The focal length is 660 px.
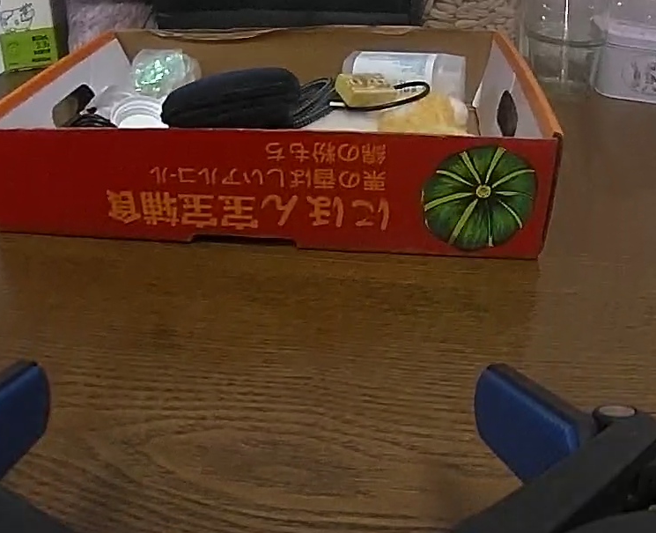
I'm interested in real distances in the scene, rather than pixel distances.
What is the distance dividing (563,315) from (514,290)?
0.099 ft

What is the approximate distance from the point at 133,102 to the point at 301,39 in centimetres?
16.6

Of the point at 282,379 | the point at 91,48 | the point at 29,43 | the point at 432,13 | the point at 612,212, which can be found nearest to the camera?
the point at 282,379

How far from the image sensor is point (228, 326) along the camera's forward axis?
0.994ft

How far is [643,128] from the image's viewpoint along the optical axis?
51.5 cm

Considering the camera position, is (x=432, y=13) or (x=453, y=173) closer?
(x=453, y=173)

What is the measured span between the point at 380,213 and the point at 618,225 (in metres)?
0.160

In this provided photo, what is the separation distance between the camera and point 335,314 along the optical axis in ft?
1.023

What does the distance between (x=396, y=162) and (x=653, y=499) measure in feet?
0.824

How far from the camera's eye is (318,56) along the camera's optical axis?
52.0cm

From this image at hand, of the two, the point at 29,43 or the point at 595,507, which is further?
the point at 29,43

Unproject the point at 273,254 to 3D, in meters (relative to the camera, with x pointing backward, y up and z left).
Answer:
(-0.355, 0.007, 0.030)

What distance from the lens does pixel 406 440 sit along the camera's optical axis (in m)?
0.245

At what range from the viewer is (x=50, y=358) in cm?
28.1

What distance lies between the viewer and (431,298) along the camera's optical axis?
1.053 ft

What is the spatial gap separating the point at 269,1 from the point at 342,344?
1.427 feet

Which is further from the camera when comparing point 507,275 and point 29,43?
point 29,43

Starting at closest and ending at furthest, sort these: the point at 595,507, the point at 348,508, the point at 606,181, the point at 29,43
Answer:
the point at 595,507, the point at 348,508, the point at 606,181, the point at 29,43

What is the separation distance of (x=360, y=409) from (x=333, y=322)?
58mm

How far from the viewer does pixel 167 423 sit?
0.252 metres

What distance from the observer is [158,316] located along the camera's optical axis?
310mm

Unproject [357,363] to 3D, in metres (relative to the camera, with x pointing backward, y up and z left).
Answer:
(-0.282, -0.042, -0.013)

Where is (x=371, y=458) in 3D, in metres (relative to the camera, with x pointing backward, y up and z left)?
(-0.237, -0.072, -0.017)
